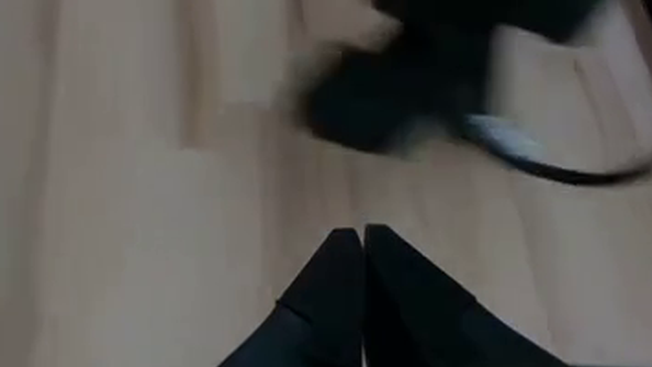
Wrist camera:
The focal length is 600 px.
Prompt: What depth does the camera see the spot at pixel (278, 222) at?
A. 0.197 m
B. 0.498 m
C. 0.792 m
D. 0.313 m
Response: D

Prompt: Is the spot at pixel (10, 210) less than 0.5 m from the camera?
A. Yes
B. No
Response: A

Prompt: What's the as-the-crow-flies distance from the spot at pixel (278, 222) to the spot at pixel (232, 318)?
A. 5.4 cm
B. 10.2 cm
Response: A

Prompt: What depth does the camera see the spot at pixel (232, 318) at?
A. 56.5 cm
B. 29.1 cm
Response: B

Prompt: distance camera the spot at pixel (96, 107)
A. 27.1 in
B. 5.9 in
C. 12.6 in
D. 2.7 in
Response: C

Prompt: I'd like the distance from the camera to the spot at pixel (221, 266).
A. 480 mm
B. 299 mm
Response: B

